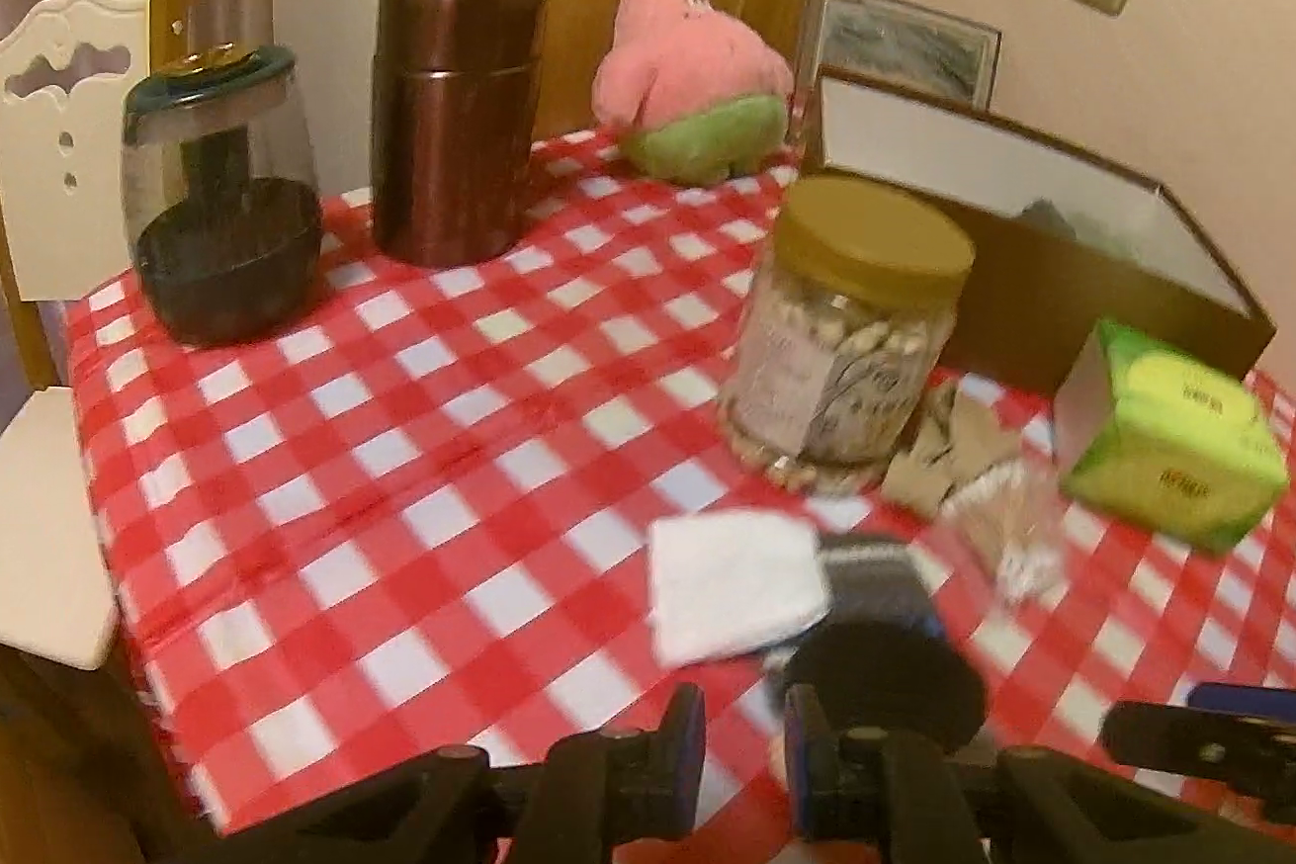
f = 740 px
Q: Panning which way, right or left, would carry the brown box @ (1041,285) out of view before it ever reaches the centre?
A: left
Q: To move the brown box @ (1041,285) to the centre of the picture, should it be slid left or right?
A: left
